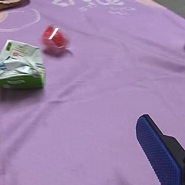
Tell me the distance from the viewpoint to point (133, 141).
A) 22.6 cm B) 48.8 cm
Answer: A)
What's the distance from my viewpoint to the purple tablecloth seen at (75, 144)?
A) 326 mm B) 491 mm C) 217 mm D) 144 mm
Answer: C)
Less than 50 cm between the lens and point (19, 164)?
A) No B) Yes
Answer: B)
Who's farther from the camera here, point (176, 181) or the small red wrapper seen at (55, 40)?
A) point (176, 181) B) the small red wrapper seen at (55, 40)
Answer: B)
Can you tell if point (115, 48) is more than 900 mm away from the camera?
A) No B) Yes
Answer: A)
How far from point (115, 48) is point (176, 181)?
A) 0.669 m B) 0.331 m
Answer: B)
